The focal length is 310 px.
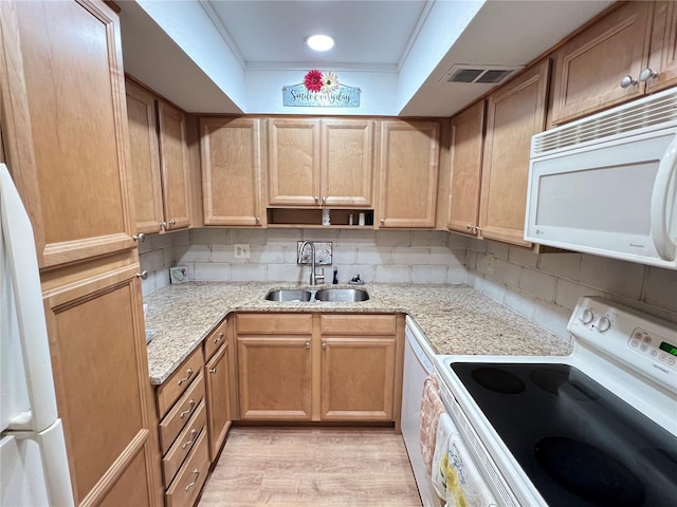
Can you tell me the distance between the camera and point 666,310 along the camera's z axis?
103cm

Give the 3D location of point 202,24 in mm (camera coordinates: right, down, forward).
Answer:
(-640, -1078, 1443)

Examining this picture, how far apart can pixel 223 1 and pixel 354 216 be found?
154cm

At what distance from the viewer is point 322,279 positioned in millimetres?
2547

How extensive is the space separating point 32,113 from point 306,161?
64.7 inches

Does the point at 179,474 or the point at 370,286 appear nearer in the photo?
the point at 179,474

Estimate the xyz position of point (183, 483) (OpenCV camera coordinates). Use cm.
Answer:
(-69, 102, 136)

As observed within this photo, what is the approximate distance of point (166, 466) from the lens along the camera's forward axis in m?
1.22

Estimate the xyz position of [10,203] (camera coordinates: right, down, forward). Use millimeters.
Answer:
(-552, -84, 515)

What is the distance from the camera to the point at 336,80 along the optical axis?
217 cm

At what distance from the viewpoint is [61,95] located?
0.75m

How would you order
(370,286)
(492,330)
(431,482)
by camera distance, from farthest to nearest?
1. (370,286)
2. (492,330)
3. (431,482)

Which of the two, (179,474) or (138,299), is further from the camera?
(179,474)

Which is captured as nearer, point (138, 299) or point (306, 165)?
point (138, 299)

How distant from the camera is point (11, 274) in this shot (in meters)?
0.53

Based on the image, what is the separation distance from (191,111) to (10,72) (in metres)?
1.64

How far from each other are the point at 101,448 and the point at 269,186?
1716 millimetres

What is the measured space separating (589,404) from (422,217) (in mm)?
1486

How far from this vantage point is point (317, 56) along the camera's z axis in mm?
2041

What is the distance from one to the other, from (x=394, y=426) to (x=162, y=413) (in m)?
1.56

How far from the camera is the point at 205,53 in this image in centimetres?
149

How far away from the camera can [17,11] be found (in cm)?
63

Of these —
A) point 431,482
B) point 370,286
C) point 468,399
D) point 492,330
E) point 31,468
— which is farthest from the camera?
point 370,286
